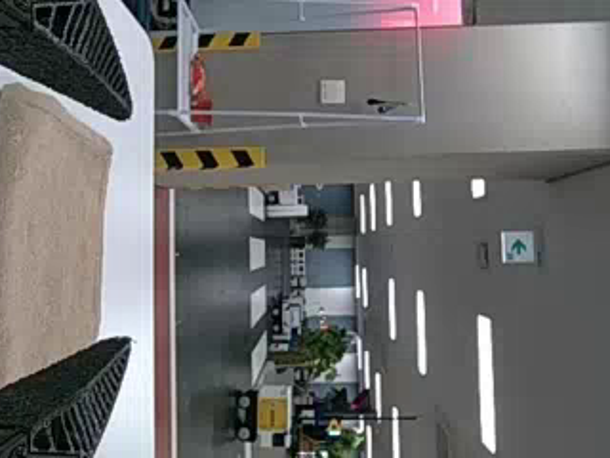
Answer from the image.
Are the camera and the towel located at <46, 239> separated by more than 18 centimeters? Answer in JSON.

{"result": true}

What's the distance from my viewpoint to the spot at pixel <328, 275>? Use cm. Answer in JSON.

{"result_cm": 1085.2}

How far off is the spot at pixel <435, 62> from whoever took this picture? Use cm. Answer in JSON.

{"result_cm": 212.4}

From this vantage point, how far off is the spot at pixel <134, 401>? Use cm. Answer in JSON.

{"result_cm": 56.0}

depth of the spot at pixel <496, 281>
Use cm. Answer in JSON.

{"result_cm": 375.3}

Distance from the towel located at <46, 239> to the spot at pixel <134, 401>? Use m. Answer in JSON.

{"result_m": 0.292}

